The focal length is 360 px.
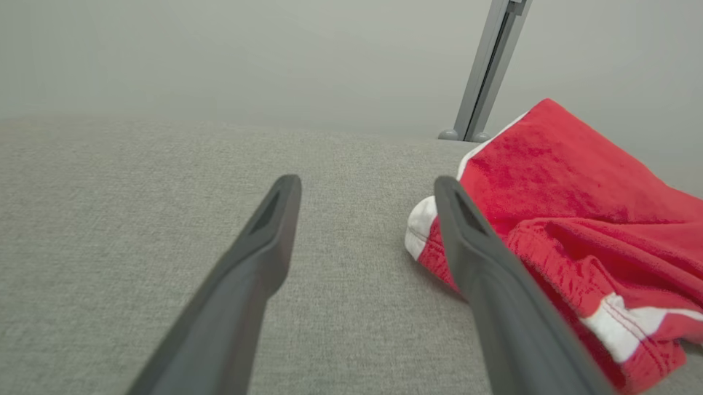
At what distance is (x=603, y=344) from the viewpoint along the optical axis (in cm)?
14.4

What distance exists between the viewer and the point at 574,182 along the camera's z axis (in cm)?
21.0

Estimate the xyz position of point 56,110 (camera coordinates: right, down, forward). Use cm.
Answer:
(-54.0, -16.0, 66.8)

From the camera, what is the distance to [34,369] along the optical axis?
0.164 m

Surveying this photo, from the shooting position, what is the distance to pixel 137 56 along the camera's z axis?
606mm

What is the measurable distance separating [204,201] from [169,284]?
7.2 centimetres

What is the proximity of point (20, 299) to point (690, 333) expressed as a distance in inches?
12.84

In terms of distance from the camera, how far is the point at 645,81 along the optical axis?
626mm

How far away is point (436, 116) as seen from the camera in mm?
672

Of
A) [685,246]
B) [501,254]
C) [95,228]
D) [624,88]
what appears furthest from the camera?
[624,88]

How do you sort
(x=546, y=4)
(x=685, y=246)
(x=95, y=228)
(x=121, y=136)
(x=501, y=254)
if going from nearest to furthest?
1. (x=501, y=254)
2. (x=685, y=246)
3. (x=95, y=228)
4. (x=121, y=136)
5. (x=546, y=4)

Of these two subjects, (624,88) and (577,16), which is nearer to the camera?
(577,16)

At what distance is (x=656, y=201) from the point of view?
21.4cm

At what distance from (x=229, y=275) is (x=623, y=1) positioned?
76.2 centimetres

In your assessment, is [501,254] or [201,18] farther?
[201,18]

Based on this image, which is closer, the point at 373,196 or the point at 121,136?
the point at 373,196

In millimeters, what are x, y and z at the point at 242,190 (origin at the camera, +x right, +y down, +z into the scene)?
(-80, -6, 272)

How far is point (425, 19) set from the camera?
0.564 m

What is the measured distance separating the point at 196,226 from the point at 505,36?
593mm

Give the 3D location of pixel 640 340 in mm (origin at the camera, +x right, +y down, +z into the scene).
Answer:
(119, 59, 142)

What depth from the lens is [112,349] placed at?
17.4cm

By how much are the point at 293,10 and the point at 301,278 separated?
49.7 centimetres

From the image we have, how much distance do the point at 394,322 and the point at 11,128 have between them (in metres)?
0.383
